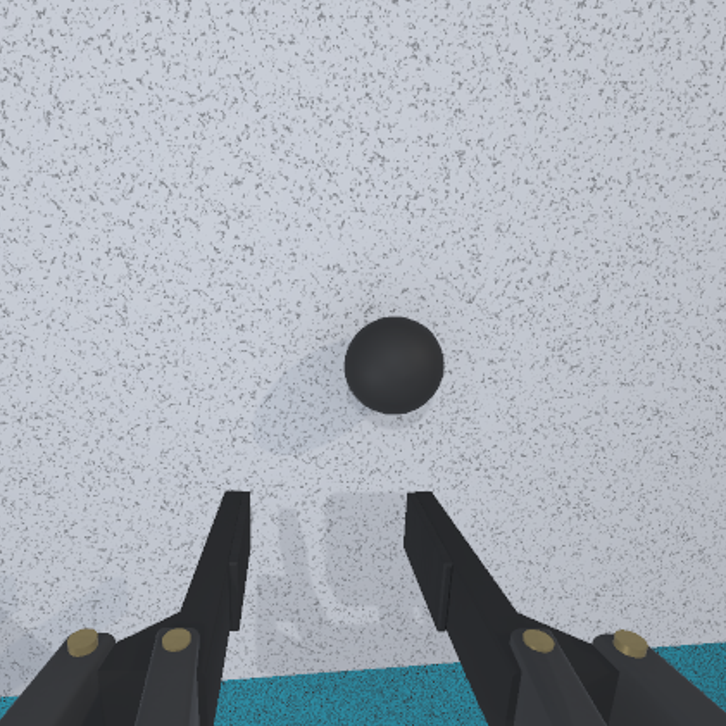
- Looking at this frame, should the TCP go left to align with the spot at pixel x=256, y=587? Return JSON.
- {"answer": true}
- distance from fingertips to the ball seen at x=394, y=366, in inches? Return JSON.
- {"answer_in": 2.5}
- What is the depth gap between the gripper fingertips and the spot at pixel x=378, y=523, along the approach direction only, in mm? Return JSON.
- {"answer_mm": 86}
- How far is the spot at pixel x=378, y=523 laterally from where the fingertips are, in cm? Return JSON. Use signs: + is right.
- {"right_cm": 3.2}
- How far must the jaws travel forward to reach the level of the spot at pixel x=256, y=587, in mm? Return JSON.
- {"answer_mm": 83}
